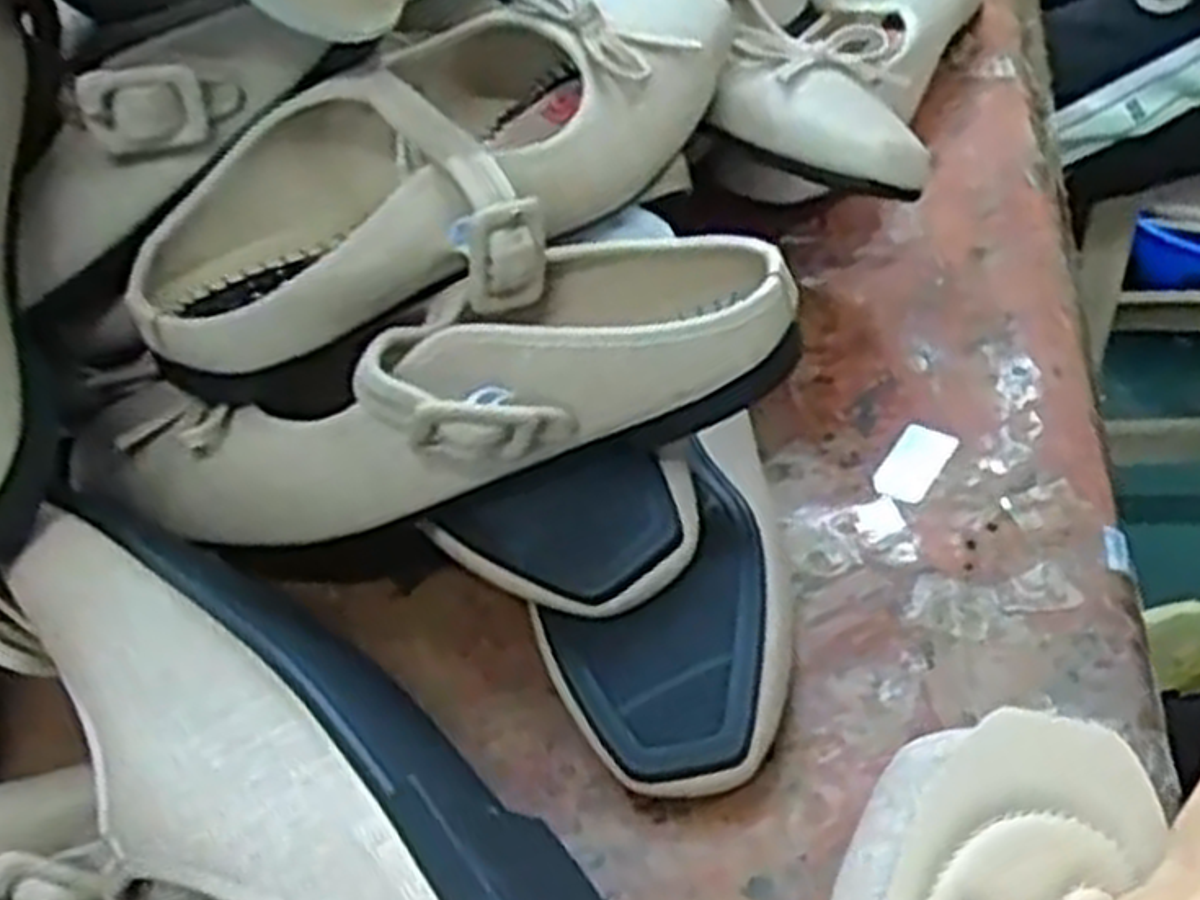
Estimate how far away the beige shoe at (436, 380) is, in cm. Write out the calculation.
Edge pixels: (92, 481), (789, 266)
True span across the line of sight: about 22.4 cm
Apparent span = sqrt((789 - 92)^2 + (481 - 266)^2) = 729 px
Focal length: about 1300 px
Depth = focal length * true span / apparent span = 1300 * 22.4 / 729 = 39.9 cm
